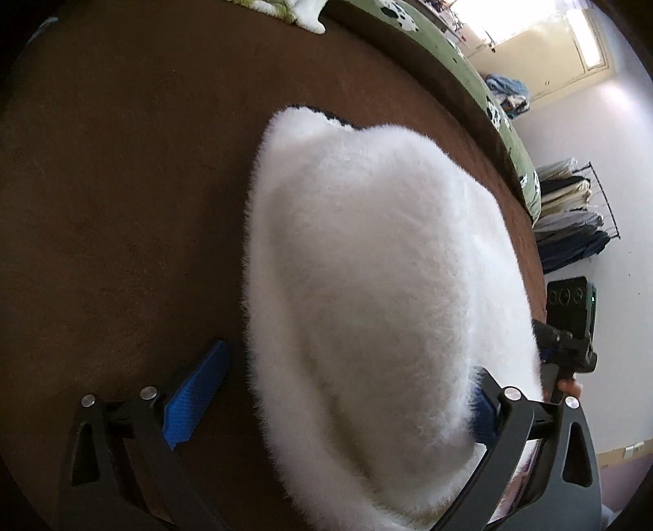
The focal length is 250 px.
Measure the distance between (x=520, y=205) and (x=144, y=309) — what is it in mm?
1237

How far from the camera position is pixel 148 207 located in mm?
94

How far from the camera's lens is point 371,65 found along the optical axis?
312mm

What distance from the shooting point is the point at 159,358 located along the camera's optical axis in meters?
0.082

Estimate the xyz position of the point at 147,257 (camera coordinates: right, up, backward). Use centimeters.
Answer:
(-7.9, 0.6, -8.9)

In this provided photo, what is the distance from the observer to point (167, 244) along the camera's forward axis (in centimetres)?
9.6

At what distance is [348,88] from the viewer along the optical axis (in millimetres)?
235

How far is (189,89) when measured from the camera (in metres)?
0.117

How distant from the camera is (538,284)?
740mm

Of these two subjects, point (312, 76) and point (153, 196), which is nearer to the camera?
point (153, 196)

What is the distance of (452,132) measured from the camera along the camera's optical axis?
1.502ft

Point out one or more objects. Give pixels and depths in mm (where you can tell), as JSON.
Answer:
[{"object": "fluffy white garment", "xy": [367, 262]}, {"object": "brown bed cover", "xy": [123, 184], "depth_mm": 86}, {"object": "green patterned blanket", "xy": [482, 82], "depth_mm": 467}]

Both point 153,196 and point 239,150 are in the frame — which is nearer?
point 153,196

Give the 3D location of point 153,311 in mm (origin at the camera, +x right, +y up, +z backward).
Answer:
(-73, -17, -86)

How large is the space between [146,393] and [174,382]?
12mm

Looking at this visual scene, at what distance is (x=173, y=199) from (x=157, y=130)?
49 millimetres

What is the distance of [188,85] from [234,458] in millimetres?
221

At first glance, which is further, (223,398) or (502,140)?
(502,140)
